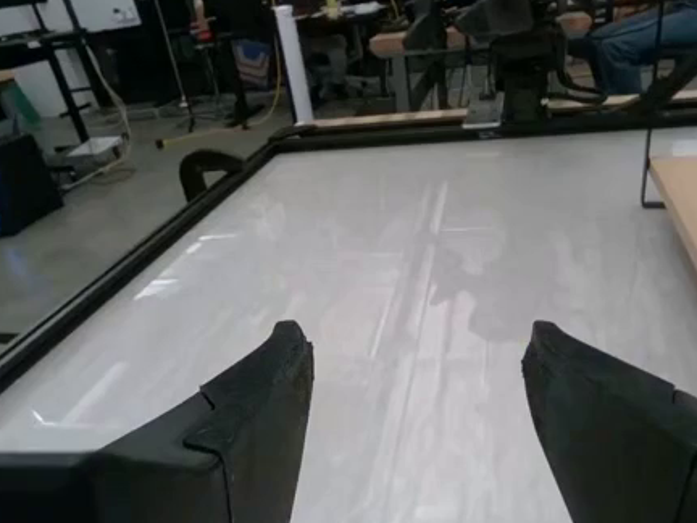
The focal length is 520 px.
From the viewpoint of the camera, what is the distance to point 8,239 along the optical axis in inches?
122.11

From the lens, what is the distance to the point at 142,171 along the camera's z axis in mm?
3852

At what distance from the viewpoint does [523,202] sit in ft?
1.705

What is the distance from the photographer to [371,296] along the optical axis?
16.49 inches

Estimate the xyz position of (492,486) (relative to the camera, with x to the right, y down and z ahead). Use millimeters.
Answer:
(71, 110, 252)

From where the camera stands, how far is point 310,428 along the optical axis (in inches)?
12.05

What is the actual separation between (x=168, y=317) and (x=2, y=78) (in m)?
3.588

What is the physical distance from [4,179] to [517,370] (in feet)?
11.542

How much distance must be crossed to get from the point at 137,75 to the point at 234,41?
104.4 centimetres

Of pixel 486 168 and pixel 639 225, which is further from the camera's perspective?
pixel 486 168

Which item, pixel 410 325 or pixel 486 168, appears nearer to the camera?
pixel 410 325

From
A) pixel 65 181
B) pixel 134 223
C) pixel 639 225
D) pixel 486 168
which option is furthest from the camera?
pixel 65 181

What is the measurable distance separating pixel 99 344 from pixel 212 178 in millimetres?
366

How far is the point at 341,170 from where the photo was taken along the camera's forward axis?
0.698 meters

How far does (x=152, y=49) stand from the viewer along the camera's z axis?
472.9 cm

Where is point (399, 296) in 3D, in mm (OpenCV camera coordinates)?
(40, 27, 413)

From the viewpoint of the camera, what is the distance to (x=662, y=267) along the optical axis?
387 mm

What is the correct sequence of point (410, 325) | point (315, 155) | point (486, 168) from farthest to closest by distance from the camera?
point (315, 155) > point (486, 168) > point (410, 325)

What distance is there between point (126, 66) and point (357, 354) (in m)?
5.229

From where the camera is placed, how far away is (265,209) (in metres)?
0.616

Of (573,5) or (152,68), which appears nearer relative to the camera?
(573,5)

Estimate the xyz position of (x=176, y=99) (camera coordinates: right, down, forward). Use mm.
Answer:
(-1623, -1535, 4991)

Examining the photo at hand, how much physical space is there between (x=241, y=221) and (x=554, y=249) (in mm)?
336
